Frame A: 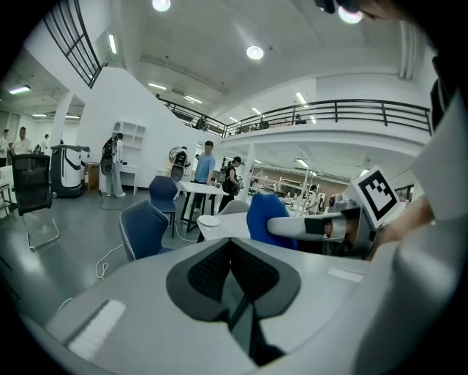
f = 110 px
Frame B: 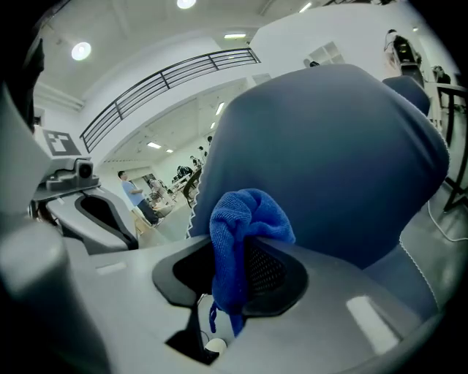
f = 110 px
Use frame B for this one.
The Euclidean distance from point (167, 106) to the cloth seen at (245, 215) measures 3.39 m.
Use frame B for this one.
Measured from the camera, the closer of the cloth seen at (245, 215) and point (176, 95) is the cloth seen at (245, 215).
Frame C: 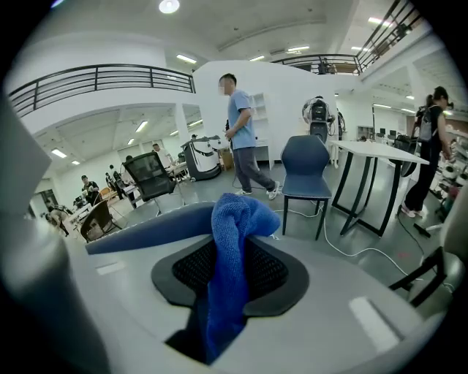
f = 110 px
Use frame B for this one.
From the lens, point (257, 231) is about 0.09 m away.
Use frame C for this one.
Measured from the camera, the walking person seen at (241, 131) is 1.18 m away.
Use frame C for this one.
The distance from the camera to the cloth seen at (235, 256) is 0.08 m.
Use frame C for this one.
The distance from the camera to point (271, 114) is 2.38 m.
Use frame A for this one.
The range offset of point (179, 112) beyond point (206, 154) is 1.87 m.
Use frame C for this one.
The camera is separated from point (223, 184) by 2.28 m.
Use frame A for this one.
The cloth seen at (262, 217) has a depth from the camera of 0.17 m.
